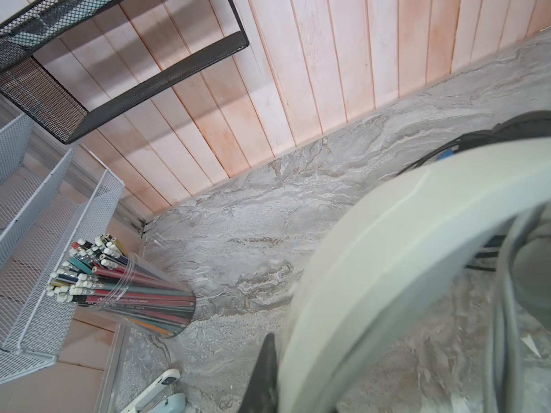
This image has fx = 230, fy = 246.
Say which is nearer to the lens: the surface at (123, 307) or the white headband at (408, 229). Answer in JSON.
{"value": "white headband at (408, 229)"}
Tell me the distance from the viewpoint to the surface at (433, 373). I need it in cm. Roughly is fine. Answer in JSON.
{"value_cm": 25}
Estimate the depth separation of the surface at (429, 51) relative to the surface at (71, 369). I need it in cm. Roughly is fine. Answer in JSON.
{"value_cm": 12}
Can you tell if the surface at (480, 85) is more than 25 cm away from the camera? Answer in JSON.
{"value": true}
